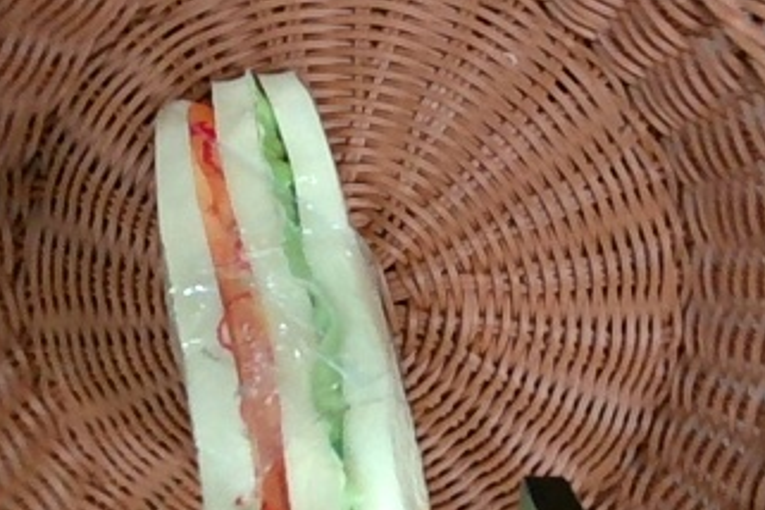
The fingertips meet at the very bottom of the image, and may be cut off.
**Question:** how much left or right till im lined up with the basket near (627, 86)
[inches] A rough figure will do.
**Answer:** From here, 4 inches right.

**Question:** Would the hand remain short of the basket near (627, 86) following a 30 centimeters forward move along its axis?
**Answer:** No

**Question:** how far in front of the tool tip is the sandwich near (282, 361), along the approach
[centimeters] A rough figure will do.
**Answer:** The sandwich near (282, 361): 6 centimeters.

